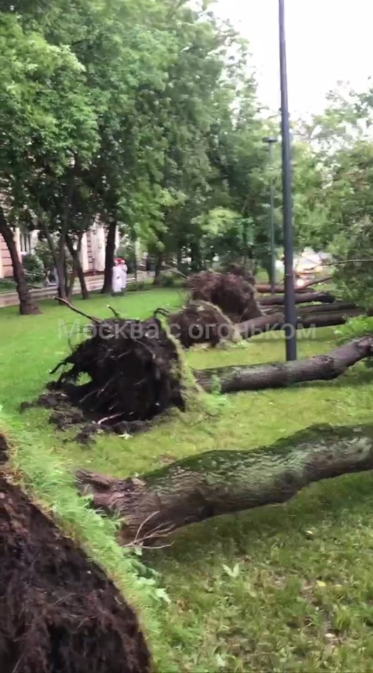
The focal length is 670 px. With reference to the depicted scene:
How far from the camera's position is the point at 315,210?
13359 millimetres

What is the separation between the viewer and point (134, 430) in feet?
24.6

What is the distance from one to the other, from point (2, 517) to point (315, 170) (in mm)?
11325

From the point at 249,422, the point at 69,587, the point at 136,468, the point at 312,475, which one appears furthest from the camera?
the point at 249,422

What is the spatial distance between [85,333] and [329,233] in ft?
20.0

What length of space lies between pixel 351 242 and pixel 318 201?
75.7 inches

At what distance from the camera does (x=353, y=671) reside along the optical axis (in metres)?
3.26

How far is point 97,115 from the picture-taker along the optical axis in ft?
58.9

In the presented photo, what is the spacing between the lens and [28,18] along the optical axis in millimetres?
14188

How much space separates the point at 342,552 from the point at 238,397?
451cm

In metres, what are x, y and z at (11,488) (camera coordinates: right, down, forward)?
(-0.76, 0.66, 2.91)

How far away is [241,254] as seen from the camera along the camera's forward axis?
91.6ft

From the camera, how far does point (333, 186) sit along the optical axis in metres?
12.0

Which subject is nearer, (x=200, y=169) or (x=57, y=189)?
(x=57, y=189)

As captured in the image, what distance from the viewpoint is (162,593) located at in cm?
379

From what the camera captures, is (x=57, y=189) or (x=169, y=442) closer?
(x=169, y=442)

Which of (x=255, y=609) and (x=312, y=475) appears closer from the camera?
(x=255, y=609)

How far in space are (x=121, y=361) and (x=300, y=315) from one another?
7854mm

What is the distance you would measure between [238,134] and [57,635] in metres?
27.1

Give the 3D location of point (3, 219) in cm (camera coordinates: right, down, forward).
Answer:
(-532, -340, 1952)

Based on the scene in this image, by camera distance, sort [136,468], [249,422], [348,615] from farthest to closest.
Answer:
1. [249,422]
2. [136,468]
3. [348,615]

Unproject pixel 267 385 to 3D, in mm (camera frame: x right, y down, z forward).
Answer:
(1122, 673, 9273)

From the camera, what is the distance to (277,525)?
5.05 meters
